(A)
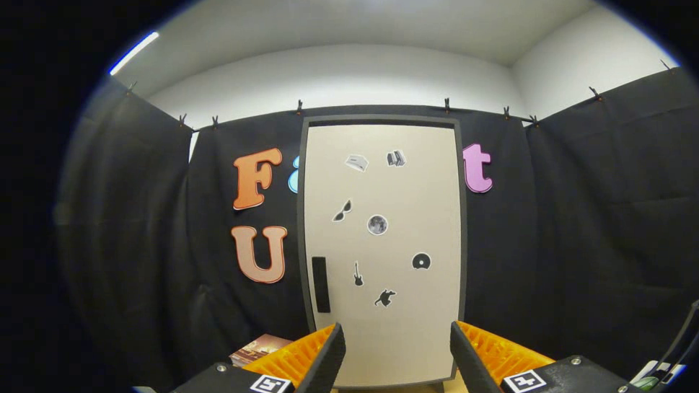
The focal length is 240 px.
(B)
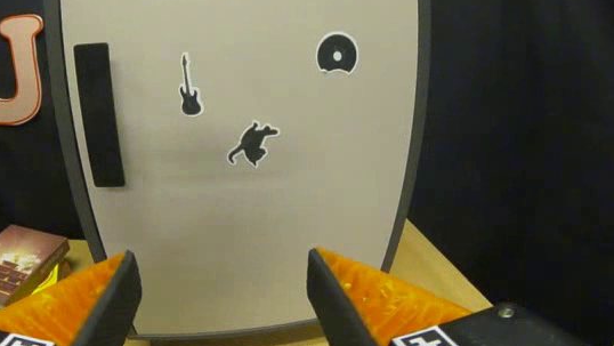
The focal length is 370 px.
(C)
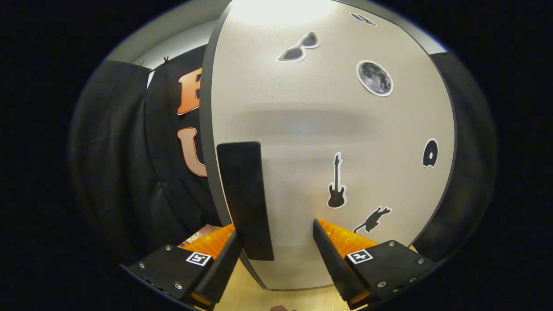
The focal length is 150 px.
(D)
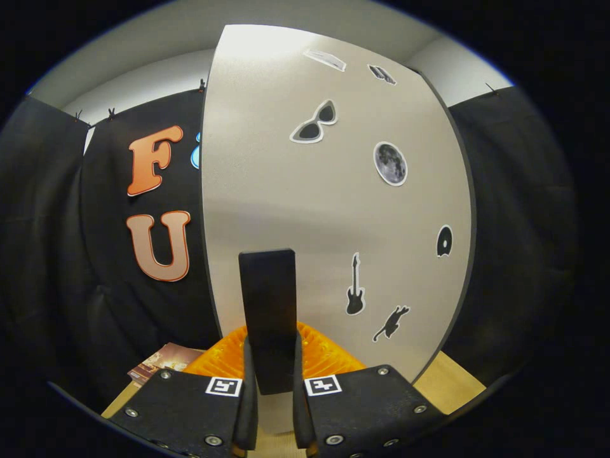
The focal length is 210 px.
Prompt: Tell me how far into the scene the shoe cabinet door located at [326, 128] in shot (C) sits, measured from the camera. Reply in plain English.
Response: Looks like 121 millimeters.

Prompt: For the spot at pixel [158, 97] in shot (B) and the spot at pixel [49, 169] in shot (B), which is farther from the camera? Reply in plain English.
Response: The spot at pixel [49, 169] in shot (B) is further.

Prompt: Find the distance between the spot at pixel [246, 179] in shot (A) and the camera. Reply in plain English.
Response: The camera is 891 millimeters from the spot at pixel [246, 179] in shot (A).

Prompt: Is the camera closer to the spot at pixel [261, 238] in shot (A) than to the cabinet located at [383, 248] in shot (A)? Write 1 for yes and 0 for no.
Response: 0

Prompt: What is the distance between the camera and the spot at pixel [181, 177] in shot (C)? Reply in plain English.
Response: 610 millimeters, roughly.

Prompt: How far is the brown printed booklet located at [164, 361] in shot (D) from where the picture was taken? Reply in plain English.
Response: The camera is 125 millimeters from the brown printed booklet located at [164, 361] in shot (D).

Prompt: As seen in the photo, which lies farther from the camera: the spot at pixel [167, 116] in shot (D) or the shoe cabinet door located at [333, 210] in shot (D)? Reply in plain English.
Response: The spot at pixel [167, 116] in shot (D) is more distant.

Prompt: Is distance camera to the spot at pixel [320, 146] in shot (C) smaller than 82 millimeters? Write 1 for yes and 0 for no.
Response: 0

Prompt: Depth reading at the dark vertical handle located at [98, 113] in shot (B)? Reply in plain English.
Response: The dark vertical handle located at [98, 113] in shot (B) sits about 235 millimeters away.

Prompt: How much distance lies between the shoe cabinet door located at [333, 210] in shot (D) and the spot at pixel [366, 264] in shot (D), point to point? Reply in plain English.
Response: That's roughly 64 millimeters.

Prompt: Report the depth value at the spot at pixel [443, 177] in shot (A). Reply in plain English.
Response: 377 millimeters, roughly.

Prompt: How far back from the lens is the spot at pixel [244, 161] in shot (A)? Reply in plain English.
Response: 904 millimeters or so.

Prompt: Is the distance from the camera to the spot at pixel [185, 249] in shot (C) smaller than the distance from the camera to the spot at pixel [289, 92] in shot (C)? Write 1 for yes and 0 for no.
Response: 1

